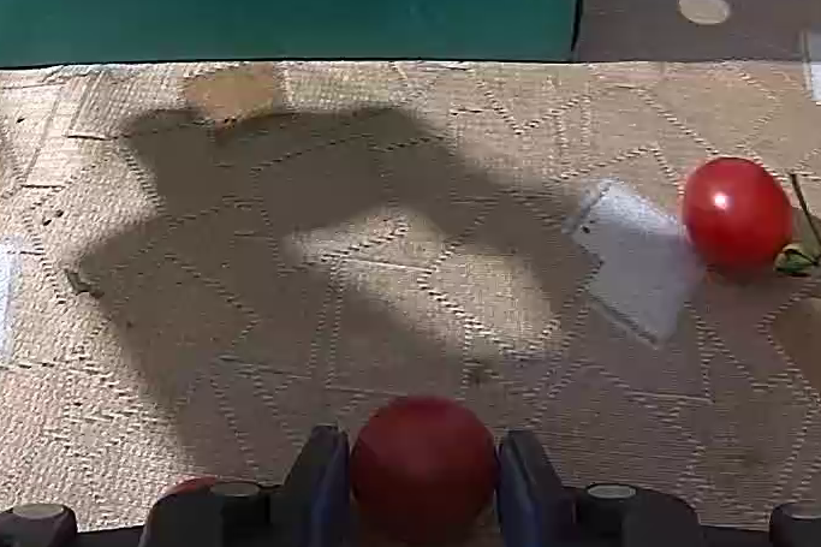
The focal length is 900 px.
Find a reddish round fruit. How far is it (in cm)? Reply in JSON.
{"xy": [738, 215], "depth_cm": 19.4}
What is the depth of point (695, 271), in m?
0.21
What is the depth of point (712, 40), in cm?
26.2
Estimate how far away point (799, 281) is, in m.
0.20
